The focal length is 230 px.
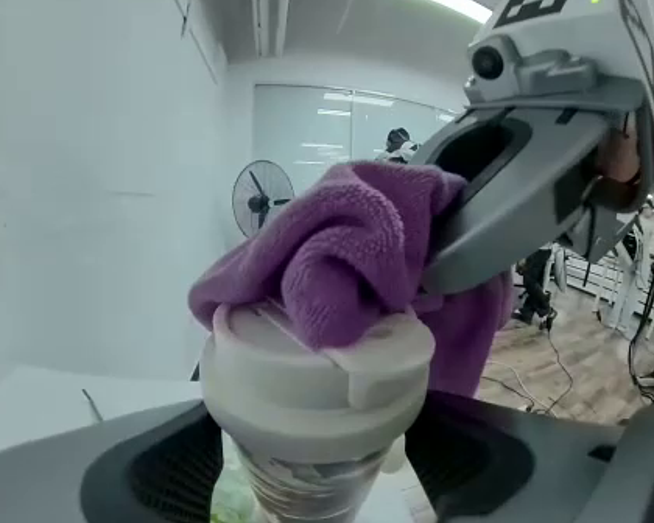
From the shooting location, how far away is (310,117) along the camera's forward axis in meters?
2.403

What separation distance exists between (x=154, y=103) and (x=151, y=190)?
0.404 metres

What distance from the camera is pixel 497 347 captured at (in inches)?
68.25

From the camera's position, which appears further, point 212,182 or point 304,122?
point 304,122

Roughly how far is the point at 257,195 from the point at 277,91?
4.152ft

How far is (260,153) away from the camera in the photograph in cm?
234.9

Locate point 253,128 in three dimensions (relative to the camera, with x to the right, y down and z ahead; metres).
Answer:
(-0.757, -1.433, 2.279)

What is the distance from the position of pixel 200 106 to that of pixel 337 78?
1.708 m

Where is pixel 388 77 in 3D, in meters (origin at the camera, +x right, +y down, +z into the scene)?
(0.766, -2.229, 2.464)

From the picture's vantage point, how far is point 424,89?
8.488 ft

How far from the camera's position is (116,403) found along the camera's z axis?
20.8 cm

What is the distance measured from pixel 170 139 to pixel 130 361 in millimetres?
1050

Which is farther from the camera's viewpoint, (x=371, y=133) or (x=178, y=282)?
(x=371, y=133)

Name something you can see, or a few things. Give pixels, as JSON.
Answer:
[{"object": "lid", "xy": [273, 355]}, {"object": "drink container", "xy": [315, 435]}]

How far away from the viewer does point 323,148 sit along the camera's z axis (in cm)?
250.2

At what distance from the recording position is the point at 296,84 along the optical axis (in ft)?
7.458

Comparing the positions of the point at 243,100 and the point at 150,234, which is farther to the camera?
the point at 243,100

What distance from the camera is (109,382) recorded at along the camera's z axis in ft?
0.798
